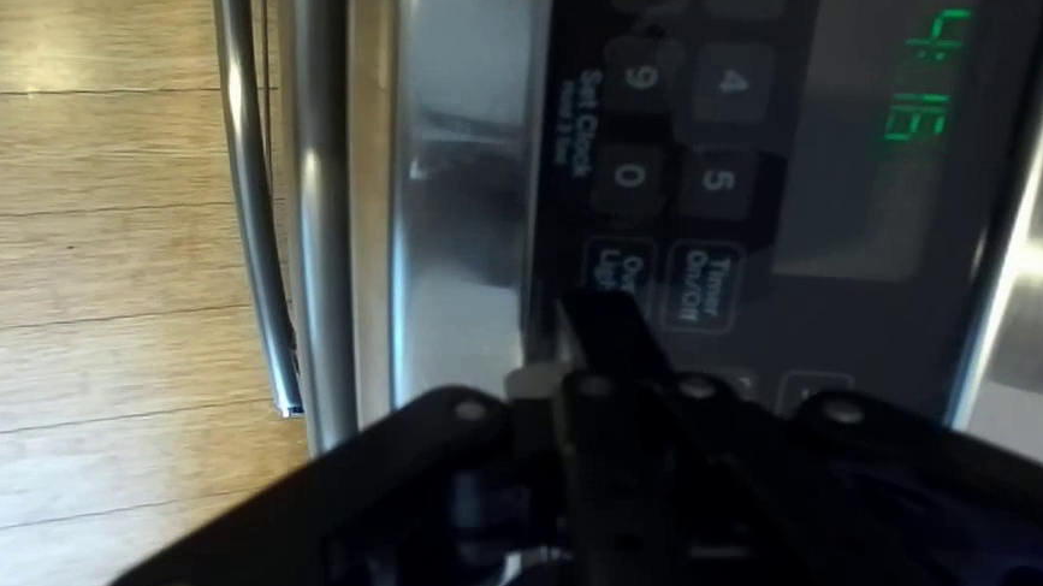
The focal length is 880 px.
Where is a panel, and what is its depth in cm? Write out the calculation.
Pixel: (740, 176)
Opposite edges: (551, 75), (1025, 122)
Span in the image = √((1025 − 551)² + (122 − 75)²) = 476 px
Physical span ≈ 9.1 cm
Distance = focal length × physical span / span in the image = 880 × 9.1 / 476 = 16.8 cm
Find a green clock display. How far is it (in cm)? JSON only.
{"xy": [928, 74], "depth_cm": 16.5}
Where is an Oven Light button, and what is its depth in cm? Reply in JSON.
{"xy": [620, 264], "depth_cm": 17.5}
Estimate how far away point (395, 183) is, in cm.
17.1
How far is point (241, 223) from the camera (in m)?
0.61
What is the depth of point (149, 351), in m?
1.11
